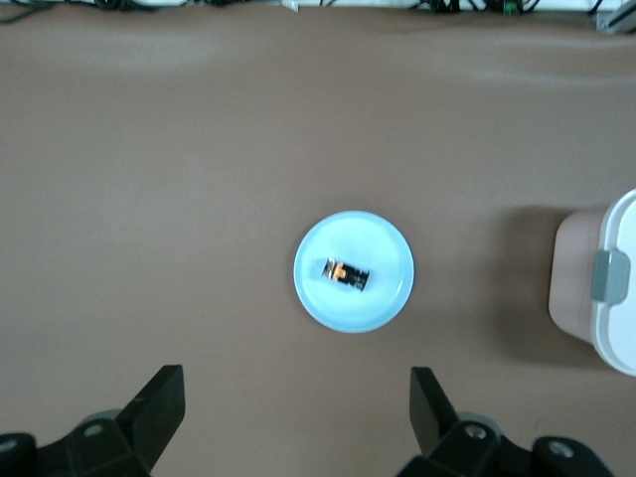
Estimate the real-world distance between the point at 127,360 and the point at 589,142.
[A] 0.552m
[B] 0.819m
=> [B]
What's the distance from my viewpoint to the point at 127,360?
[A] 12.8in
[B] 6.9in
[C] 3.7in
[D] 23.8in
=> [D]
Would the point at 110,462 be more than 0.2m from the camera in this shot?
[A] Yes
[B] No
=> [B]
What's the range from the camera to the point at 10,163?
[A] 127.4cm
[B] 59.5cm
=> [B]
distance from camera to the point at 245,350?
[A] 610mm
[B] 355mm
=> [A]
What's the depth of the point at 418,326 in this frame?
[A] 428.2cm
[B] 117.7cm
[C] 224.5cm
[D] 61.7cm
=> [D]
